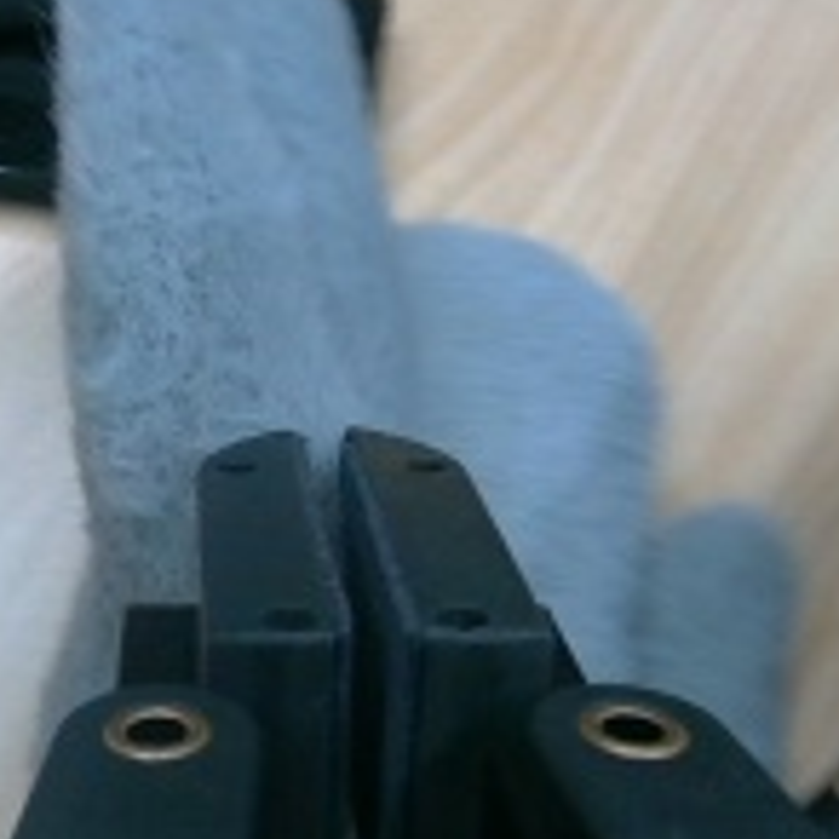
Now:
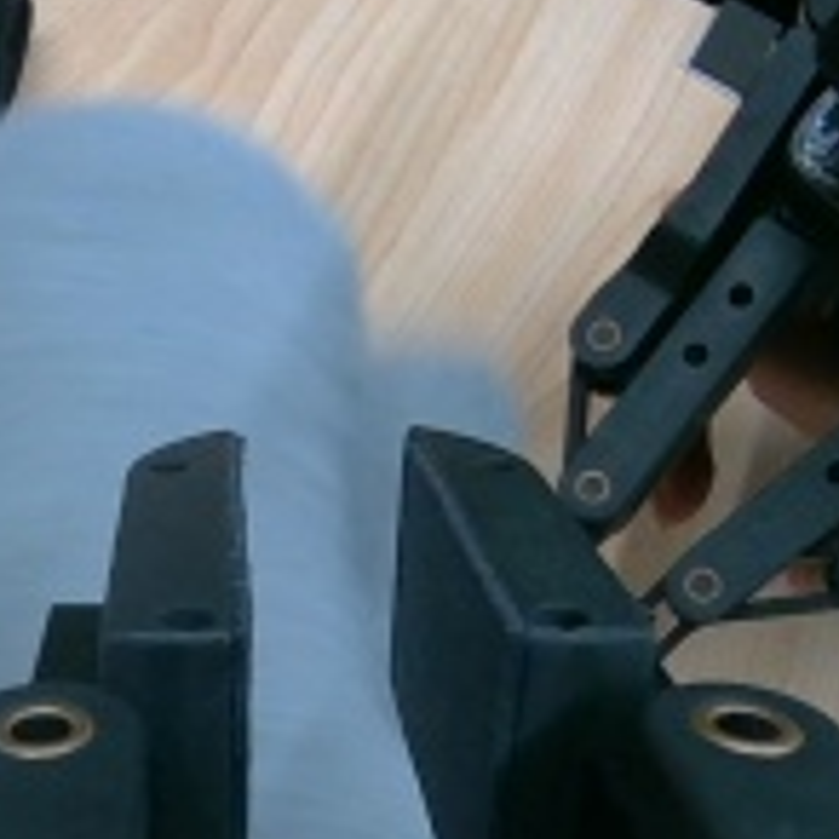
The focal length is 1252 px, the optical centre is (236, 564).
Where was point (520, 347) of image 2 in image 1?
out of view
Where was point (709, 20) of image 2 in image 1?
out of view
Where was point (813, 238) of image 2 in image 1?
moved
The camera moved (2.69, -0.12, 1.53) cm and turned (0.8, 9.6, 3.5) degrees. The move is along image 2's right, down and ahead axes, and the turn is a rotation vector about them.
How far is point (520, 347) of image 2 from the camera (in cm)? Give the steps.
Same point in image 1: out of view, so can't triangulate
Estimated depth ≈ 29.6 cm
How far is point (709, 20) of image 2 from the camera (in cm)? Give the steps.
Same point in image 1: out of view, so can't triangulate
Estimated depth ≈ 39.3 cm
